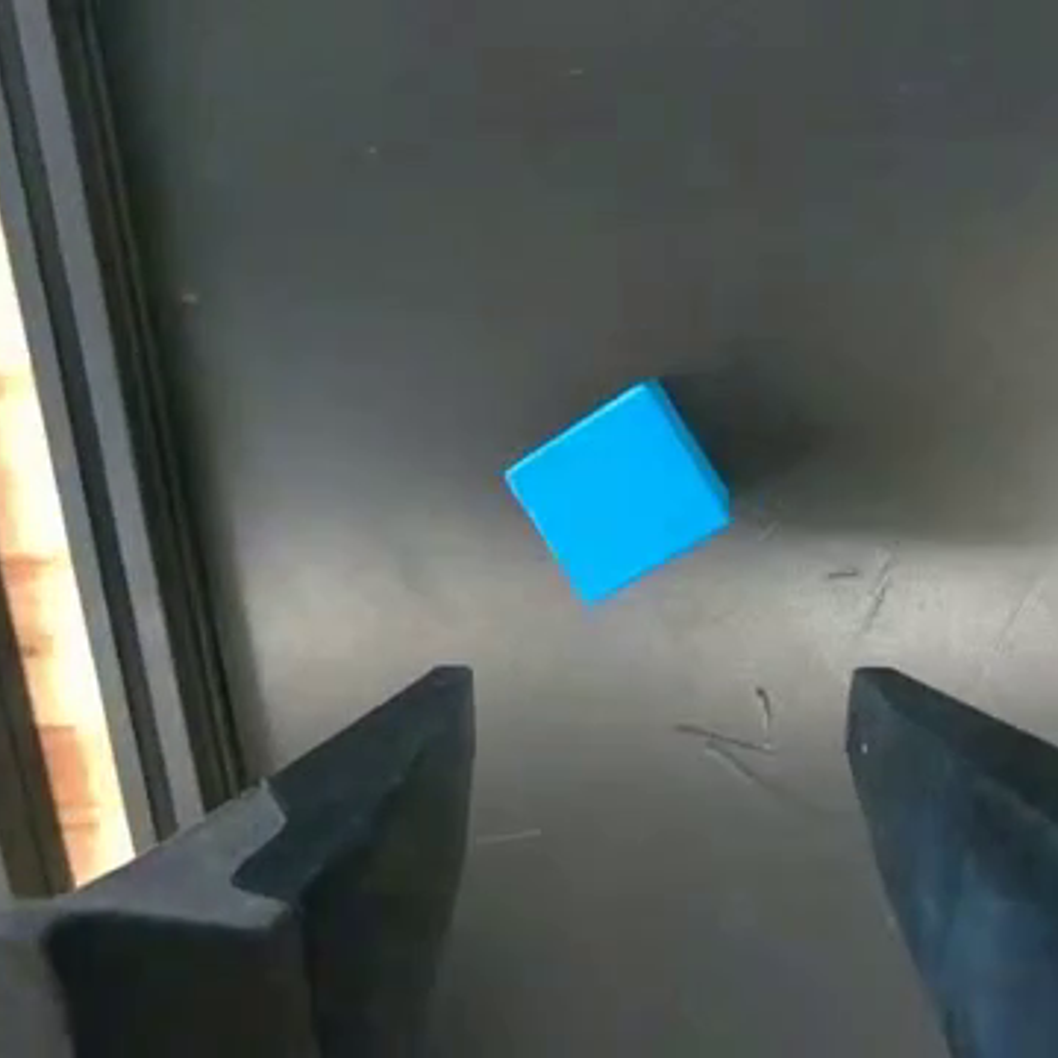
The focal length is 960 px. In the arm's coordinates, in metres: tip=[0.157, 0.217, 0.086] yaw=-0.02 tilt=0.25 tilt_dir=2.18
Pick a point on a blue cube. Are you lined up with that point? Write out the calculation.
Blue cube: at (618, 492)
Spot straight below the gripper: (693, 569)
Gap right in the picture ≈ -0.012 m
Gap up in the picture ≈ 0.018 m
Picture right, in the arm's axes = (cos(yaw), sin(yaw)) = (cos(-0.02), sin(-0.02)) = (1.000, -0.020)
Picture up, in the arm's axes = (-sin(yaw), cos(yaw)) = (0.020, 1.000)
Move = gap right × picture right + gap up × picture up = -0.012 × (1.000, -0.020) + 0.018 × (0.020, 1.000) = (-0.012, 0.018) m
New position = tip + move = (0.157, 0.217) + (-0.012, 0.018) = (0.145, 0.235) m
Length of the move = √((-0.012)² + 0.018²) = 0.022 m
Lined up (within 0.02 m)? 0.022 ≥ 0.02, so no
